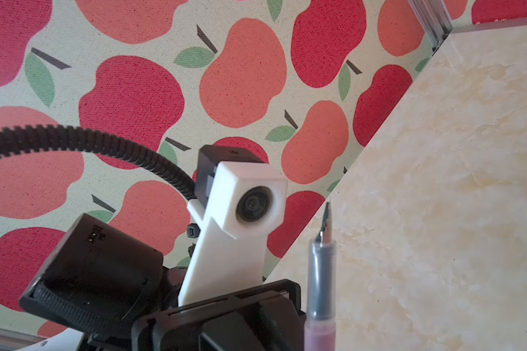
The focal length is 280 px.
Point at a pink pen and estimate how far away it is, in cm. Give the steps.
Location: (320, 323)
Endpoints: (304, 326), (335, 327)
Apparent size = √((335 − 304)² + (327 − 326)²) = 31 px
Real size ≈ 1.1 cm
Depth = focal length × real size ÷ apparent size = 280 × 1.1 ÷ 31 = 9.9 cm
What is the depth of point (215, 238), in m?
0.144
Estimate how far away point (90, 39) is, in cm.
42.3
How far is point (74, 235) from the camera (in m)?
0.166
